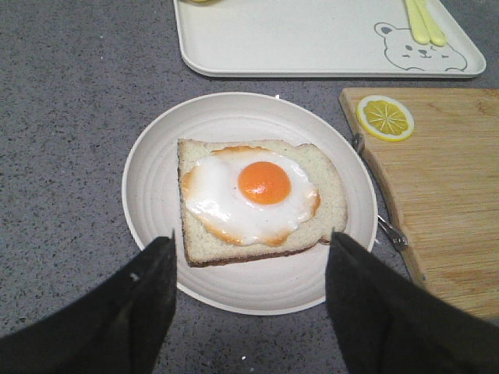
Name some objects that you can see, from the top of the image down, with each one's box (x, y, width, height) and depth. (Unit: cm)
white tray: [174, 0, 312, 78], 44.5 cm
yellow utensil: [415, 0, 32, 47], 50.3 cm
yellow utensil: [405, 0, 25, 44], 50.0 cm
wooden cutting board: [340, 88, 159, 231], 34.7 cm
white plate: [122, 93, 255, 222], 27.8 cm
lemon slice: [356, 95, 58, 47], 37.9 cm
metal utensil: [352, 133, 57, 119], 31.5 cm
bread slice: [178, 139, 170, 128], 27.1 cm
fried egg: [181, 146, 139, 100], 29.2 cm

